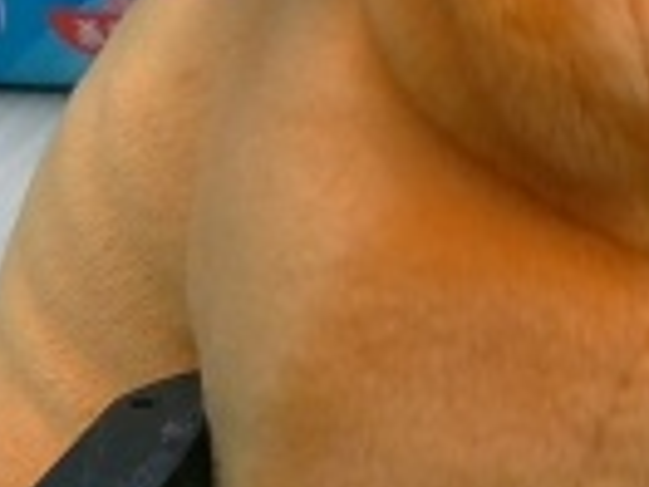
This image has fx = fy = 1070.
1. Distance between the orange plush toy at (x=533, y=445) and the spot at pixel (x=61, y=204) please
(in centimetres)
The distance is about 5.5 centimeters.
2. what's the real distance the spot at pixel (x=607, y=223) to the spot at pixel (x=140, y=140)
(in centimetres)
approx 4.6 centimeters
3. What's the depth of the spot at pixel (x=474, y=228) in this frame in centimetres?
Approximately 7.0 centimeters.
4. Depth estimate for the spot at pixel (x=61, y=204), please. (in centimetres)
10.4 centimeters from the camera.
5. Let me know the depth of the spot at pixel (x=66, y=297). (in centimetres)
Depth: 10.2 centimeters.
